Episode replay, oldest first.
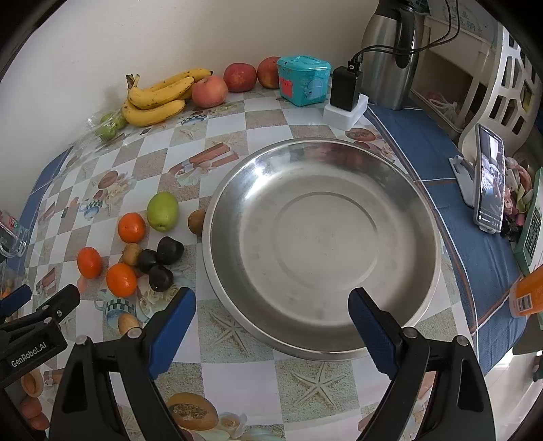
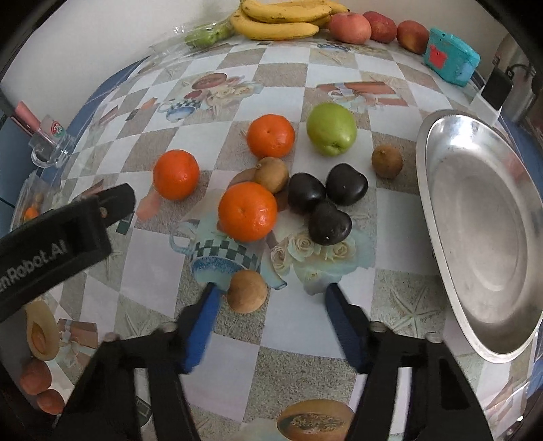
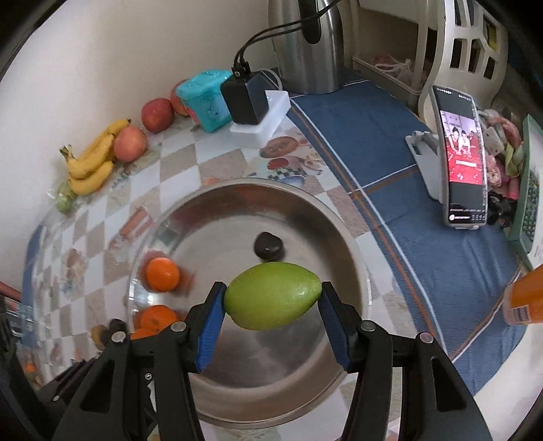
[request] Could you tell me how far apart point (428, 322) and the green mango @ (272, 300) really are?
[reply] 0.164 meters
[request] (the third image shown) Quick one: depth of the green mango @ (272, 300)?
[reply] 0.102 meters
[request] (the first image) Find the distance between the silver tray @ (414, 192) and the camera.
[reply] 0.190 meters
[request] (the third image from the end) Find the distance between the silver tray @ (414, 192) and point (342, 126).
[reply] 0.166 meters
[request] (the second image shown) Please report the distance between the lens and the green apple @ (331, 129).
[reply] 0.127 meters
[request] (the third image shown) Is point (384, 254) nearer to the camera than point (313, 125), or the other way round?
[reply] point (384, 254)
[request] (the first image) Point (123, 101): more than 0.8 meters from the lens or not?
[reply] nope
